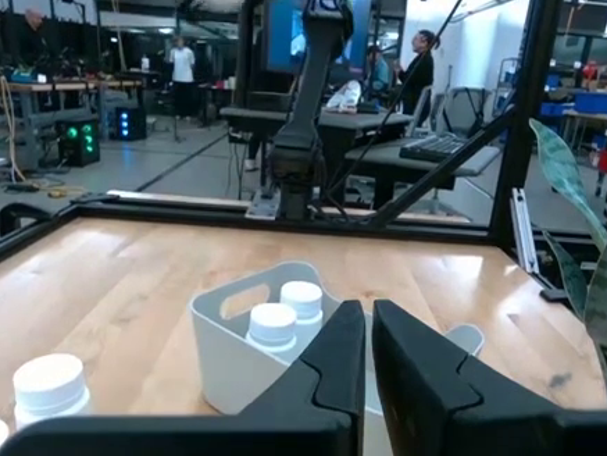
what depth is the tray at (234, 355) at 311 mm
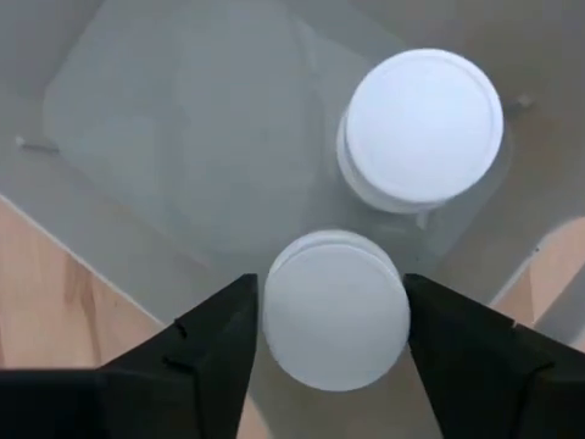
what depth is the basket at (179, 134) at 171 mm
